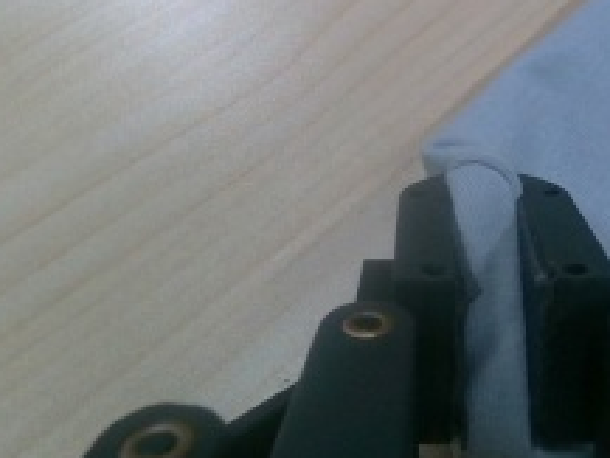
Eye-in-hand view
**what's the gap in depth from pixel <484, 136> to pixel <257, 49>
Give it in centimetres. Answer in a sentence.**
The range offset of pixel <257, 49> beyond pixel <484, 136> is 4.2 cm.

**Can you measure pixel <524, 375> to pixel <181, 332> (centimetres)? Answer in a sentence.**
The distance separating pixel <524, 375> and pixel <181, 332> is roughly 6.2 cm.

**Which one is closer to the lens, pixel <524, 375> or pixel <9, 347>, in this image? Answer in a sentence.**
Comparing pixel <524, 375> and pixel <9, 347>, the smaller distance from the camera belongs to pixel <524, 375>.

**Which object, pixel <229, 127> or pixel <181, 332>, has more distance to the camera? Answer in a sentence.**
For pixel <229, 127> versus pixel <181, 332>, the deeper object is pixel <229, 127>.

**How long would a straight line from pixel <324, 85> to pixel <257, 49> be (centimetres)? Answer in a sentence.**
distance from pixel <324, 85> to pixel <257, 49> is roughly 2.0 cm

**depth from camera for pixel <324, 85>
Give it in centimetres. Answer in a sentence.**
Pixel <324, 85> has a depth from the camera of 13.8 cm.

